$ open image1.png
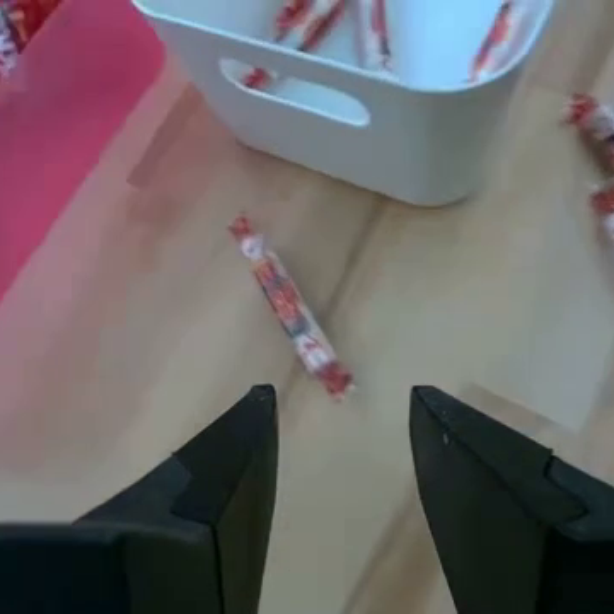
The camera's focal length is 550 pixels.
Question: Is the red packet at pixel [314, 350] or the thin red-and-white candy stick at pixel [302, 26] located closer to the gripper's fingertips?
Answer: red packet

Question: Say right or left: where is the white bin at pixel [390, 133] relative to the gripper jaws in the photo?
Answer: right

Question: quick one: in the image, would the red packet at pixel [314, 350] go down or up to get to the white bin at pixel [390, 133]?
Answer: up

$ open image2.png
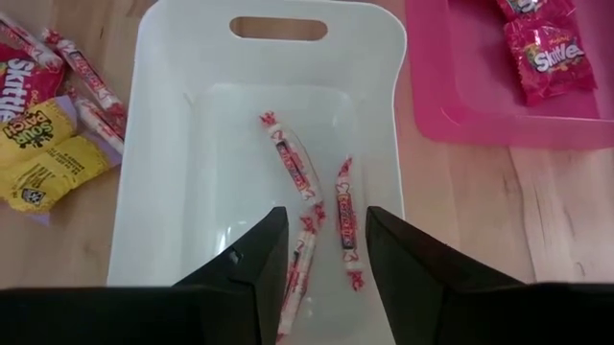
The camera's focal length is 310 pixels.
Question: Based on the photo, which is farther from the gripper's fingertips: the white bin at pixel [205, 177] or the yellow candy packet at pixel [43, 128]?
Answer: yellow candy packet

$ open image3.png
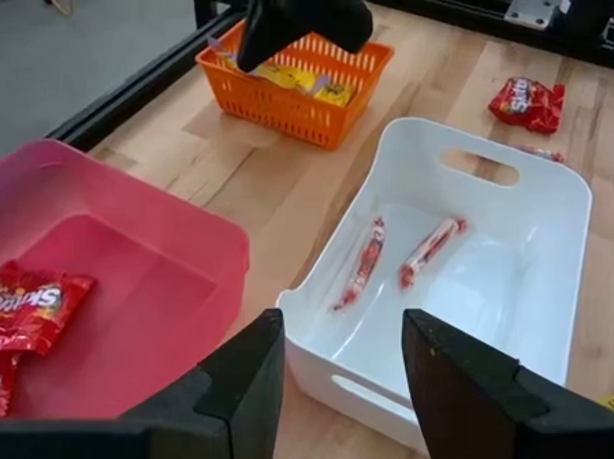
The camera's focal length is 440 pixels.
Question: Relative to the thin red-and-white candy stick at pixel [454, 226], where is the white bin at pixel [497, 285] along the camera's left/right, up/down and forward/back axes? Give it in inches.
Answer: 1.0 right, 1.8 down, 0.8 back

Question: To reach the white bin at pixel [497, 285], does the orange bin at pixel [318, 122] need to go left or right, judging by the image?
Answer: right

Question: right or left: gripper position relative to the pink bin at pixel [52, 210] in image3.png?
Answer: right

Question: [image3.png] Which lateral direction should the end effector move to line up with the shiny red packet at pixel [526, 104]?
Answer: right

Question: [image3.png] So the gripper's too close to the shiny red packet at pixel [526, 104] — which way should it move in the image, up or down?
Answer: down

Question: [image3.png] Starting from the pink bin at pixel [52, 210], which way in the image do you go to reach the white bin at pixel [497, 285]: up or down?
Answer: down

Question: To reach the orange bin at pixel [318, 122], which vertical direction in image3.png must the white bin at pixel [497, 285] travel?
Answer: up

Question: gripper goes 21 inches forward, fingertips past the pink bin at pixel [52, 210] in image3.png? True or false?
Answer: True

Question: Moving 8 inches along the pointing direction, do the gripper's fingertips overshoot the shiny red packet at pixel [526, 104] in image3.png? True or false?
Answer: False

